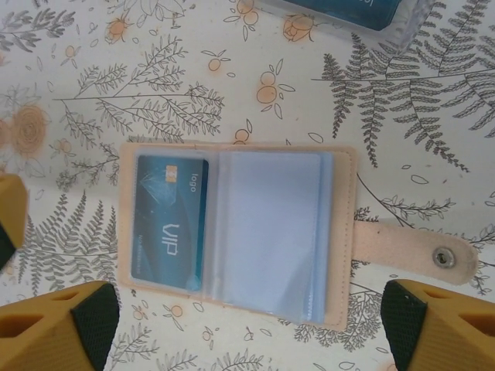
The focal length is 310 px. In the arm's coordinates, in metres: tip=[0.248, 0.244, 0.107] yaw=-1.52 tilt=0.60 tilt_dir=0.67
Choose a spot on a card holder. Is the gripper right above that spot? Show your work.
Card holder: pixel (272, 249)
Spot straight below the gripper: (307, 244)
Gap right in the image ~ -0.022 m
Gap up in the image ~ -0.003 m
Image right, in the arm's axes = (cos(yaw), sin(yaw)) = (cos(-1.52), sin(-1.52)) = (0.051, -0.999)
Image up, in the arm's axes = (-sin(yaw), cos(yaw)) = (0.999, 0.051)
Move = gap right * image right + gap up * image up = -0.022 * (0.051, -0.999) + (-0.003) * (0.999, 0.051) = (-0.004, 0.022) m
Goal = tip + move = (0.248, 0.244) + (-0.004, 0.022) = (0.244, 0.266) m
Length of the move = sqrt((-0.004)**2 + 0.022**2) = 0.022 m
Lined up (within 0.02 m)? 0.022 >= 0.02, so no
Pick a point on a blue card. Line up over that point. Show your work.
Blue card: pixel (171, 183)
Spot straight below the gripper: (307, 244)
Gap right in the image ~ -0.089 m
Gap up in the image ~ 0.038 m
Image right, in the arm's axes = (cos(yaw), sin(yaw)) = (cos(-1.52), sin(-1.52)) = (0.051, -0.999)
Image up, in the arm's axes = (-sin(yaw), cos(yaw)) = (0.999, 0.051)
Move = gap right * image right + gap up * image up = -0.089 * (0.051, -0.999) + 0.038 * (0.999, 0.051) = (0.033, 0.091) m
Goal = tip + move = (0.248, 0.244) + (0.033, 0.091) = (0.281, 0.335) m
Length of the move = sqrt(0.033**2 + 0.091**2) = 0.097 m
Lined up to begin with (within 0.02 m)? 0.097 >= 0.02, so no
